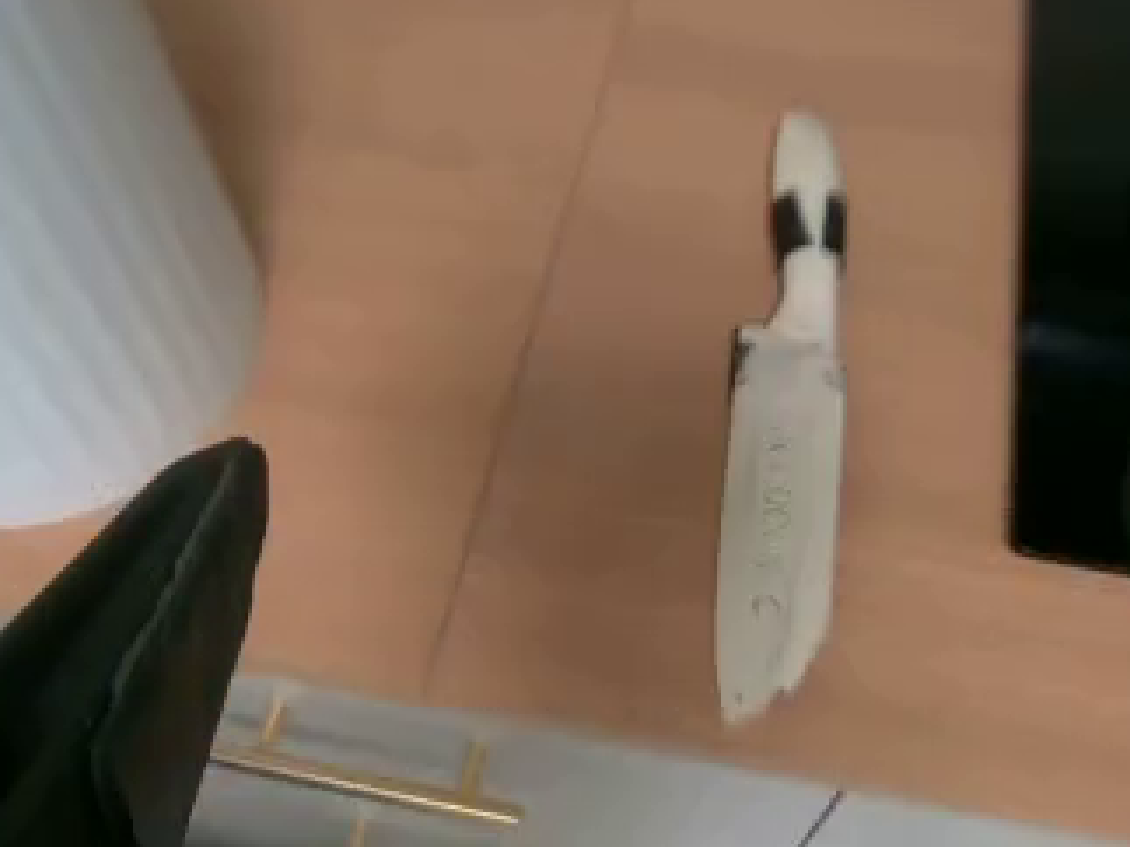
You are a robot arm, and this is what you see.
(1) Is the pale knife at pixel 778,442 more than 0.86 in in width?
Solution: Yes
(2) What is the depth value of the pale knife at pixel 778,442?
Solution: Approx. 42.9 cm
